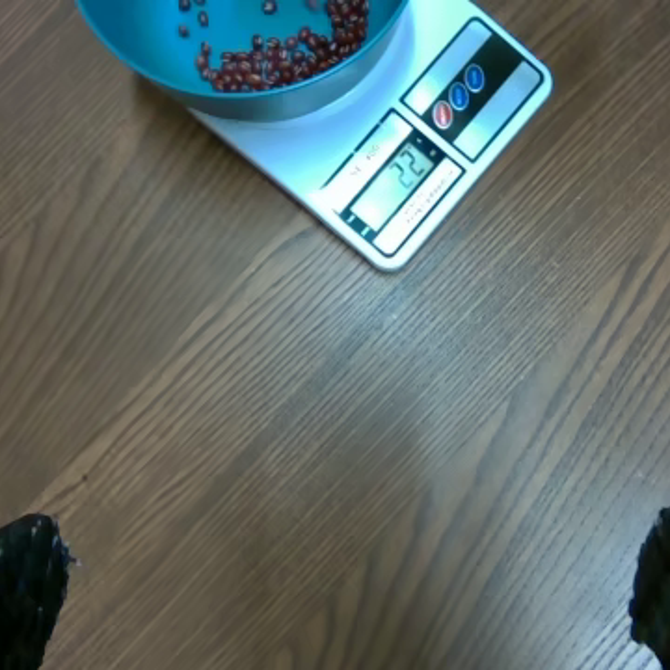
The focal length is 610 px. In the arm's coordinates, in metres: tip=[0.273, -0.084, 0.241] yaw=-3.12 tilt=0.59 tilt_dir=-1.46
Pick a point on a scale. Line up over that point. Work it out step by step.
Scale: pixel (380, 159)
Where the gripper would land: (381, 454)
Error right in the picture ~ -0.001 m
Error up in the picture ~ 0.165 m
Picture right, in the arm's axes = (cos(yaw), sin(yaw)) = (cos(-3.12), sin(-3.12)) = (-1.000, -0.022)
Picture up, in the arm's axes = (-sin(yaw), cos(yaw)) = (0.022, -1.000)
Move = error right * picture right + error up * picture up = -0.001 * (-1.000, -0.022) + 0.165 * (0.022, -1.000) = (0.005, -0.165) m
Goal = tip + move = (0.273, -0.084) + (0.005, -0.165) = (0.278, -0.249) m
Distance to move = sqrt(0.005**2 + (-0.165)**2) = 0.165 m
Lined up already (within 0.02 m)? 0.165 >= 0.02, so no
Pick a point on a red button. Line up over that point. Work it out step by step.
Red button: pixel (442, 112)
Where the gripper would land: (381, 454)
Error right in the picture ~ 0.033 m
Error up in the picture ~ 0.193 m
Picture right, in the arm's axes = (cos(yaw), sin(yaw)) = (cos(-3.12), sin(-3.12)) = (-1.000, -0.022)
Picture up, in the arm's axes = (-sin(yaw), cos(yaw)) = (0.022, -1.000)
Move = error right * picture right + error up * picture up = 0.033 * (-1.000, -0.022) + 0.193 * (0.022, -1.000) = (-0.029, -0.194) m
Goal = tip + move = (0.273, -0.084) + (-0.029, -0.194) = (0.244, -0.278) m
Distance to move = sqrt((-0.029)**2 + (-0.194)**2) = 0.196 m
Lined up already (within 0.02 m)? 0.196 >= 0.02, so no
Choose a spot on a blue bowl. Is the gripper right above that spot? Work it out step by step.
Blue bowl: pixel (127, 28)
Where the gripper would land: (381, 454)
Error right in the picture ~ -0.126 m
Error up in the picture ~ 0.211 m
Picture right, in the arm's axes = (cos(yaw), sin(yaw)) = (cos(-3.12), sin(-3.12)) = (-1.000, -0.022)
Picture up, in the arm's axes = (-sin(yaw), cos(yaw)) = (0.022, -1.000)
Move = error right * picture right + error up * picture up = -0.126 * (-1.000, -0.022) + 0.211 * (0.022, -1.000) = (0.131, -0.208) m
Goal = tip + move = (0.273, -0.084) + (0.131, -0.208) = (0.404, -0.292) m
Distance to move = sqrt(0.131**2 + (-0.208)**2) = 0.246 m
Lined up (within 0.02 m)? 0.246 >= 0.02, so no
